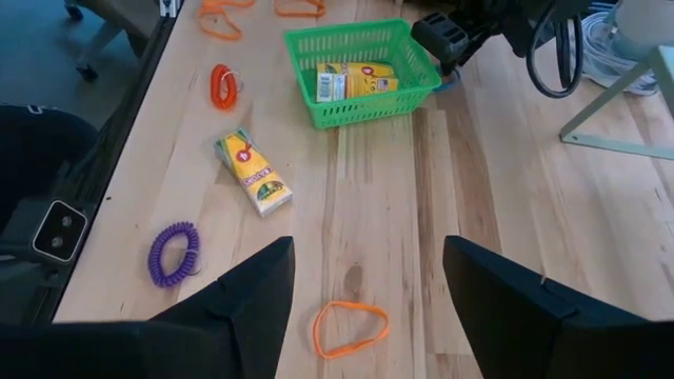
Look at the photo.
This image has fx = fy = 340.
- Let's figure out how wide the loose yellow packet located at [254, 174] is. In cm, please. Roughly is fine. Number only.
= 4
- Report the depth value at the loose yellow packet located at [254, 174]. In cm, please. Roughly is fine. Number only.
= 34
